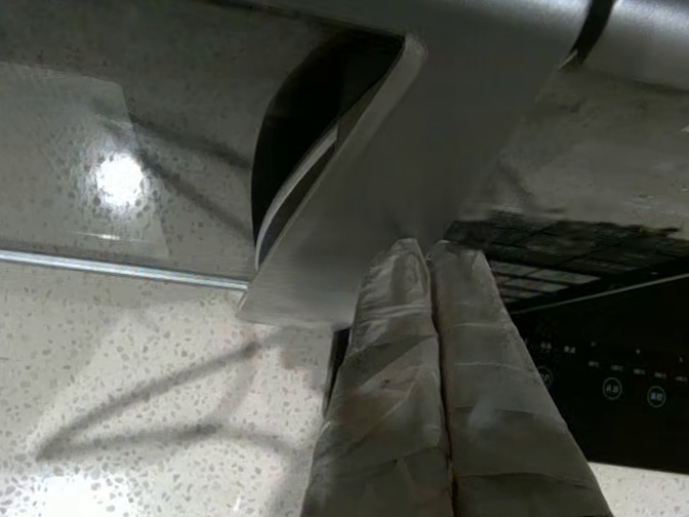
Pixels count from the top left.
What is the distance between the camera and the spot at 611,231, in mm? Format: JSON -> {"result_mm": 163}
The spot at 50,280 is how far from the camera, in mm? Format: JSON -> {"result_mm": 330}
Can you tell how far the spot at 78,440 is from the camera, in mm? Format: JSON -> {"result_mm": 320}
